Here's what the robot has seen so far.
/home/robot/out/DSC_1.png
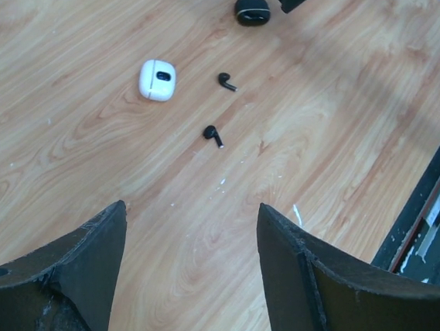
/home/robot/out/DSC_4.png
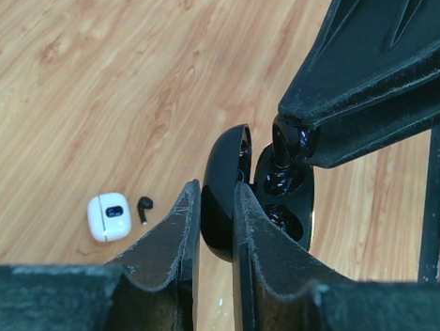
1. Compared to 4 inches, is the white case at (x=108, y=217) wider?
No
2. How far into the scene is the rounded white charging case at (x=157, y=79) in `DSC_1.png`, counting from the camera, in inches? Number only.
16.3
